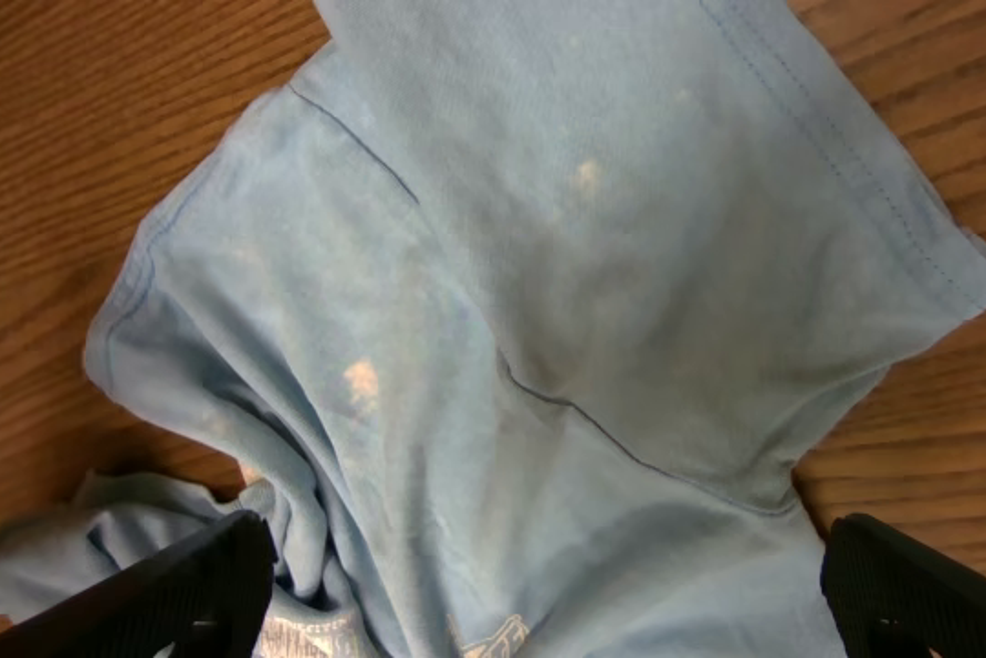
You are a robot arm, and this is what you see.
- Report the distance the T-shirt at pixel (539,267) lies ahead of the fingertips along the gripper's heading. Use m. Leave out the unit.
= 0.104
